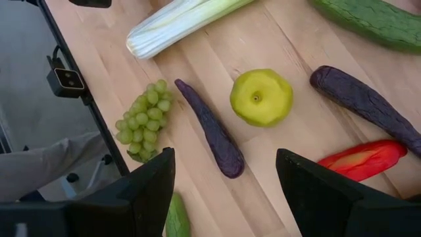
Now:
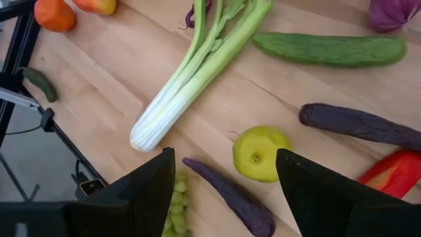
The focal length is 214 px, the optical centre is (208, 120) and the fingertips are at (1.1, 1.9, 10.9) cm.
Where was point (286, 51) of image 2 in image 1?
[332, 1]
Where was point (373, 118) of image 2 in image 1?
[381, 99]
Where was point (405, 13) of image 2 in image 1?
out of view
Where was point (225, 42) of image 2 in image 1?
out of view
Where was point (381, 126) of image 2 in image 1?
[385, 109]
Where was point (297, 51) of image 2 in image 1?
[343, 5]
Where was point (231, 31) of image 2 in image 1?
out of view
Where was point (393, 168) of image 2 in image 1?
[373, 151]
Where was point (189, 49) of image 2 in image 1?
out of view
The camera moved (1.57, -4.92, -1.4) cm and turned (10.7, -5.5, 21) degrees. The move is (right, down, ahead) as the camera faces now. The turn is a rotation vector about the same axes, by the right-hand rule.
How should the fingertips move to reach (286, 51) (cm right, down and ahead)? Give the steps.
Match in image 1: (332, 1)
Lens distortion: small
Without the rotation = (332, 1) rotated by (-10.7, 5.5, -21) degrees = (304, 7)
Shift in y = 7 − 51 = -44 px
Pixels from centre = 7 − 120 = -113 px
Depth = (focal length × move down − pixels from centre × move ahead) / shift = (214 × (-4.92) − (-113) × (-1.4)) / (-44) = (-1052.88 − 158.2) / (-44) = -1211.08 / (-44) = 27.5 cm
Right of the camera = (x − centre x) × depth / focal length = (286 − 208) × 27.5 / 214 = 10.0 cm
Down from the camera = (y − centre y) × depth / focal length = (51 − 120) × 27.5 / 214 = -8.9 cm
Offset = (right, down, depth) − fingertips = (10.0, -8.9, 27.5) − (1.1, 1.9, 10.9) = (8.9, -10.8, 16.6) cm
Would closing now pinch that exact spot? no
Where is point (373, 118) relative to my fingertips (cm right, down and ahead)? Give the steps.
Match in image 1: (381, 99)
Lens distortion: small
Without the rotation = (381, 99) rotated by (-10.7, 5.5, -21) degrees = (398, 70)
Shift in y = 70 − 118 = -48 px
Pixels from centre = 70 − 120 = -50 px
Depth = (focal length × move down − pixels from centre × move ahead) / shift = (214 × (-4.92) − (-50) × (-1.4)) / (-48) = (-1052.88 − 70) / (-48) = -1122.88 / (-48) = 23.4 cm
Right of the camera ≈ 18.3 cm
Down from the camera ≈ -0.2 cm
Offset = (right, down, depth) − fingertips = (18.3, -0.2, 23.4) − (1.1, 1.9, 10.9) = (17.2, -2.1, 12.5) cm
Would closing now pinch that exact spot? no
